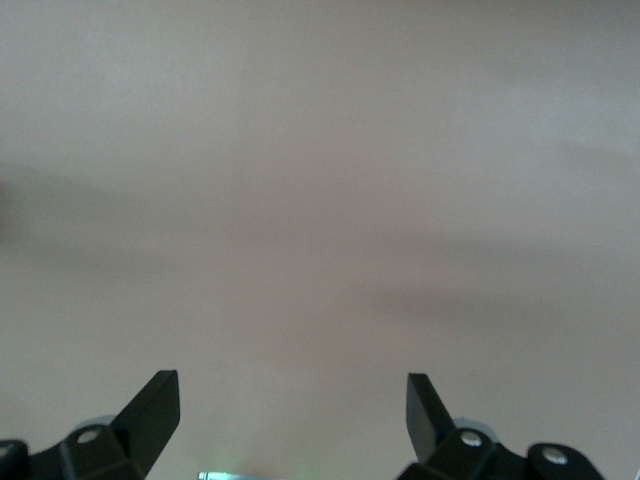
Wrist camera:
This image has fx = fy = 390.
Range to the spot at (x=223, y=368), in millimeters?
614 millimeters.
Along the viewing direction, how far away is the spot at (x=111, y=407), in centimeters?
63.2 centimeters.
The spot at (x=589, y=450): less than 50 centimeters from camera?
No.
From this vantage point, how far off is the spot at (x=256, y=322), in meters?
0.593 meters.
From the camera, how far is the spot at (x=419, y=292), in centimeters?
58.2 centimeters.
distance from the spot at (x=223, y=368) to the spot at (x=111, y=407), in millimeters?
205 millimeters.
